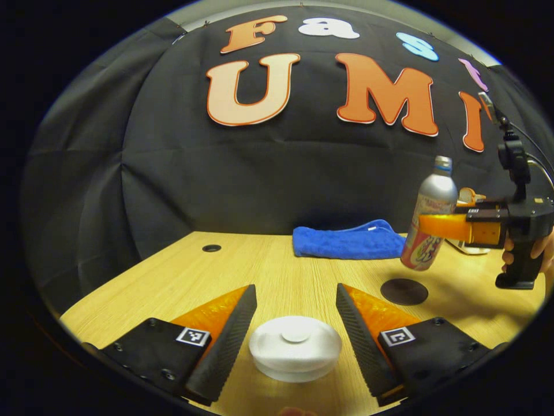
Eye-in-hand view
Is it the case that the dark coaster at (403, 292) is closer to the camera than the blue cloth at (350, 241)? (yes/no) yes
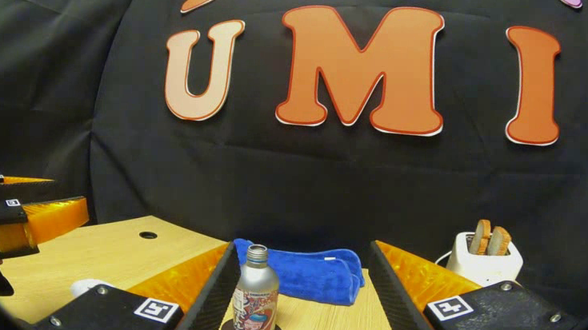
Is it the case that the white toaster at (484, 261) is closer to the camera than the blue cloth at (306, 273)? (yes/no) yes
